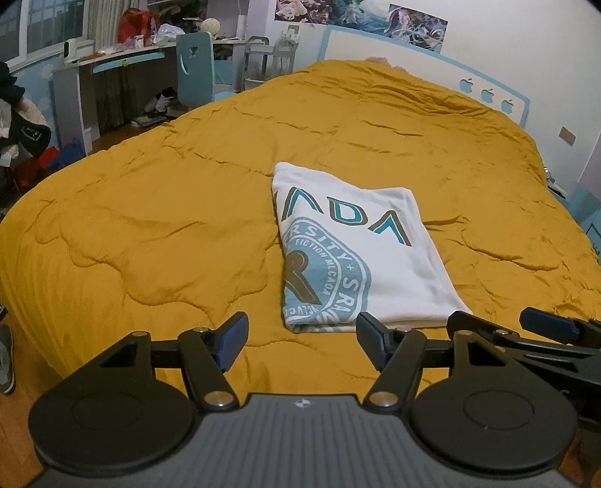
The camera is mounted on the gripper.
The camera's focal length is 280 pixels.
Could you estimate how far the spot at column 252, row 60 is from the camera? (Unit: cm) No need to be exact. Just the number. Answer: 160
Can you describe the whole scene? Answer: A bedroom is seen from behind a black gripper, with a large mustard-yellow quilt spread over a bed. A folded white garment with blue and brown lettering lies on the quilt. Behind the bed are a white headboard with blue trim, posters on the wall, and a cluttered desk with a chair near a window.
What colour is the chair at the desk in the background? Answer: Light blue
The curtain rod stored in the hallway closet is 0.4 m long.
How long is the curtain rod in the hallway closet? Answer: The curtain rod is 0.4 m long.
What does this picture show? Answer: It shows a folded white printed garment lying on a yellow-covered bed in a bedroom, with a black gripper in the foreground.
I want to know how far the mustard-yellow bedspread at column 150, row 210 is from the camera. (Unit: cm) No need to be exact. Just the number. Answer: 34
